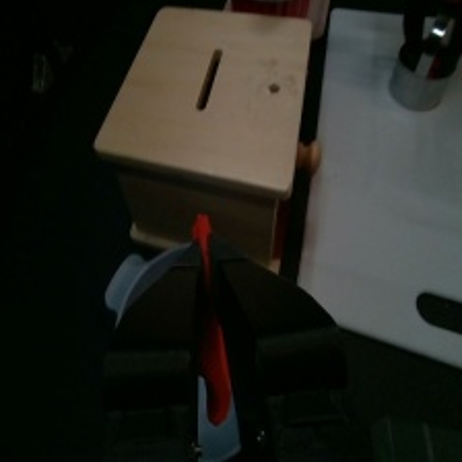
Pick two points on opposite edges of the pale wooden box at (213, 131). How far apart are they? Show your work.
Physical span ≈ 15.5 cm
Edge pixels: (109, 114), (296, 145)
Span in the image = √((296 - 109)² + (145 - 114)²) = 190 px
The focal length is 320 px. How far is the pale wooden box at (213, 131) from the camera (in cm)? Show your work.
Depth = focal length · physical span / span in the image = 320 · 15.5 / 190 = 26.1 cm
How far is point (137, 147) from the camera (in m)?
0.26
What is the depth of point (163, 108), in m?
0.27
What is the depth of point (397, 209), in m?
0.33
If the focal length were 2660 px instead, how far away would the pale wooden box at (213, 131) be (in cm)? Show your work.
Depth = focal length · physical span / span in the image = 2660 · 15.5 / 190 = 217.0 cm
